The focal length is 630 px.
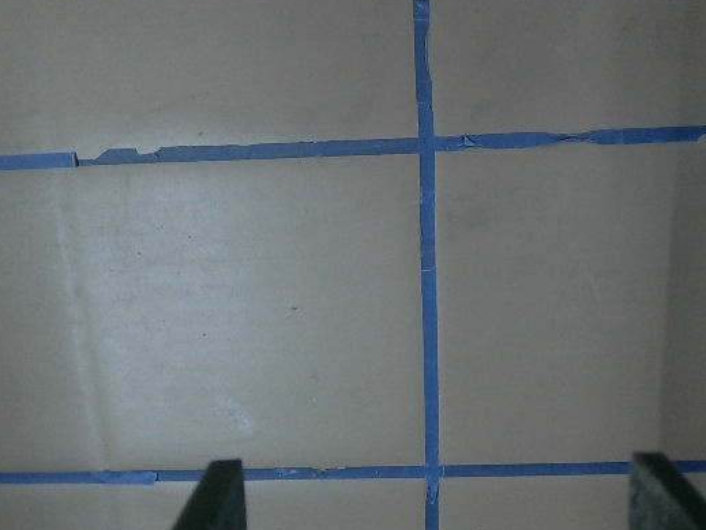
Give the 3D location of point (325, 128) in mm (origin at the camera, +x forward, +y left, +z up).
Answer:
(409, 18, 88)

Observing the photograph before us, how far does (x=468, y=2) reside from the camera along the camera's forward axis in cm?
38.0

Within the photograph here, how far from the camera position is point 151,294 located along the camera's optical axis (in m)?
0.451

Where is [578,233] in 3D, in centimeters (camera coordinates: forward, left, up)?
(41.3, -15.0, 2.1)

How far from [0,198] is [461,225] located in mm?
312

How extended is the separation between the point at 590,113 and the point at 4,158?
0.386 m

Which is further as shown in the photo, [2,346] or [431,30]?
[2,346]

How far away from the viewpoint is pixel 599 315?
1.403 ft

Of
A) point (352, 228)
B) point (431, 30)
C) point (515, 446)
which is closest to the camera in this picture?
point (431, 30)

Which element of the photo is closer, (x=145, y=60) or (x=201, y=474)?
(x=145, y=60)

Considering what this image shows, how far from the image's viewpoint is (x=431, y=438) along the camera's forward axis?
464 mm

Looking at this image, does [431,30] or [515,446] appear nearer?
[431,30]

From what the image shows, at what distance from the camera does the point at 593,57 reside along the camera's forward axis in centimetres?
38.2

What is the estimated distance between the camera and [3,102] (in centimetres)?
42.2

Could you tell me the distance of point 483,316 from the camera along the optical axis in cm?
43.5

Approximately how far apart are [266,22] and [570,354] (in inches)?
11.81

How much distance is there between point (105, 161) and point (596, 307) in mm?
344

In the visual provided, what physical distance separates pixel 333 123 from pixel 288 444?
0.236m

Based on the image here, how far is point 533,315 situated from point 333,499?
0.673 feet

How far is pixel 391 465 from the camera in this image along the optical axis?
47.3 centimetres

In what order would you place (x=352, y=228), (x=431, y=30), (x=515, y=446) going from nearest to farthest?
(x=431, y=30) < (x=352, y=228) < (x=515, y=446)

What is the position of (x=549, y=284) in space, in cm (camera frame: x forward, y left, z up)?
(42.5, -13.3, -1.3)

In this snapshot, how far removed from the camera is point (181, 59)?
0.405 m
